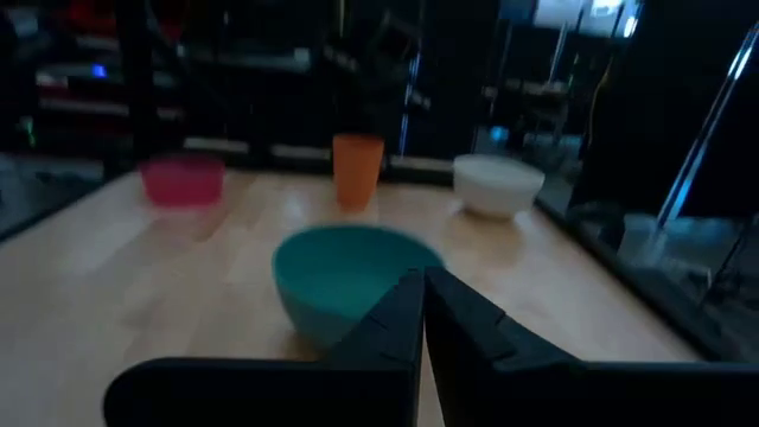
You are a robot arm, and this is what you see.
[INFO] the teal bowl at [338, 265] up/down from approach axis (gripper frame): 11.4 cm down
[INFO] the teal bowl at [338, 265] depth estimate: 35.9 cm
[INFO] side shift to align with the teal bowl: 5.1 cm to the left
